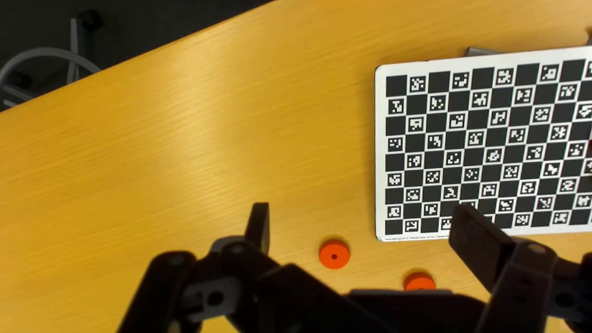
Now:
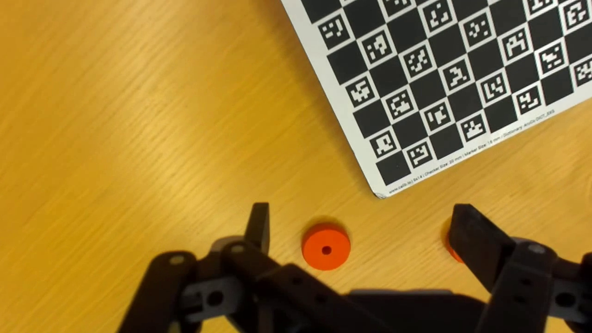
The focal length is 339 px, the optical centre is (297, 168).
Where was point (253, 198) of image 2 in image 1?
[306, 209]
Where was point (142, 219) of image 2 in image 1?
[237, 194]
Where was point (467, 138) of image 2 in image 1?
[441, 228]
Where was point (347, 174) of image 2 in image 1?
[365, 218]
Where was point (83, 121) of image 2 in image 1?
[234, 128]
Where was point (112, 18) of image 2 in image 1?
[279, 84]
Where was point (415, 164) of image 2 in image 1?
[406, 230]
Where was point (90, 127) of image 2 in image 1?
[236, 133]
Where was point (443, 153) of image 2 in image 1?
[425, 230]
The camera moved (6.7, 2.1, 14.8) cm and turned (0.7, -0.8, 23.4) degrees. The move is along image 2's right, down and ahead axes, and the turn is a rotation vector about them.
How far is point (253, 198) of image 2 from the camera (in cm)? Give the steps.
In image 1: (306, 209)
Lens distortion: small
Corrected for the turn = (306, 209) rotated by (-0.7, 0.8, -23.4) degrees = (327, 205)
Disparity in x = 327 - 253 = 74 px
Pixels from centre = 327 - 297 = 30 px
Depth = (focal length · move right - pixels from centre · move ahead) / disparity = (339 · 6.7 - 30 · 14.8) / 74 = (2271.3 - 444) / 74 = 1827.3 / 74 = 24.7 cm
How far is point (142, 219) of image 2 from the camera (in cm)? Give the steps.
In image 1: (237, 194)
Lens distortion: small
Corrected for the turn = (237, 194) rotated by (-0.7, 0.8, -23.4) degrees = (258, 219)
Disparity in x = 258 - 142 = 116 px
Pixels from centre = 258 - 297 = -39 px
Depth = (focal length · move right - pixels from centre · move ahead) / disparity = (339 · 6.7 - (-39) · 14.8) / 116 = (2271.3 - (-577.2)) / 116 = 2848.5 / 116 = 24.6 cm
